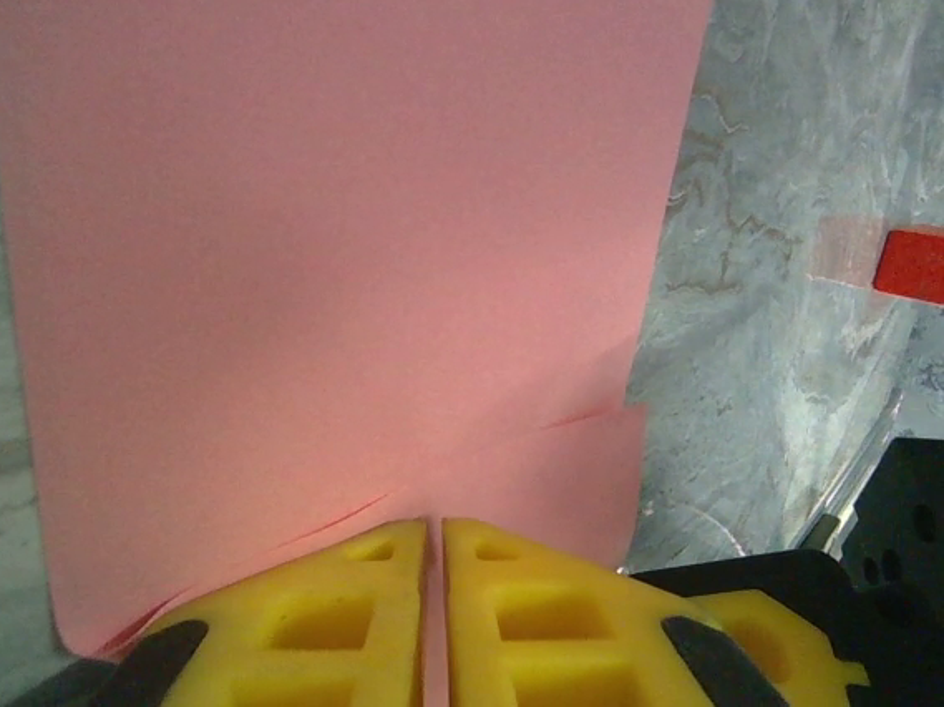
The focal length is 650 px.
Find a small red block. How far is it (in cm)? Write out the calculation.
Position in the image: (913, 258)
Opposite edges: (909, 229), (909, 297)
Size in the image = 297 - 229 = 68 px
True size ~ 3.1 cm
Depth = focal length * true size / size in the image = 650 * 3.1 / 68 = 29.6 cm
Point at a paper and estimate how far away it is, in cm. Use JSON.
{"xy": [337, 163], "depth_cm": 6.6}
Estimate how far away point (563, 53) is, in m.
0.09
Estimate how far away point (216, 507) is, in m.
0.07
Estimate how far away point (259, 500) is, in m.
0.07
